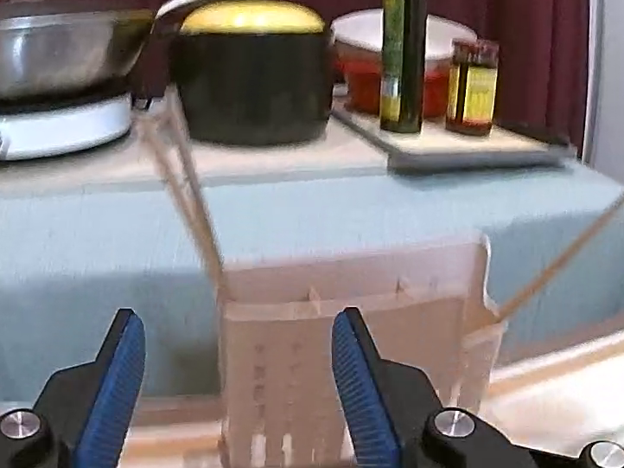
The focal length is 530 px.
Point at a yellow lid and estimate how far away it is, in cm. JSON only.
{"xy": [236, 16], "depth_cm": 62.2}
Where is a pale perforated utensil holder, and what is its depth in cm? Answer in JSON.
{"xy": [423, 302], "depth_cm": 27.7}
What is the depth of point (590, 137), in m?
1.043
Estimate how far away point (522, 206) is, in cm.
56.9
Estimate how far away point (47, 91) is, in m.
0.561
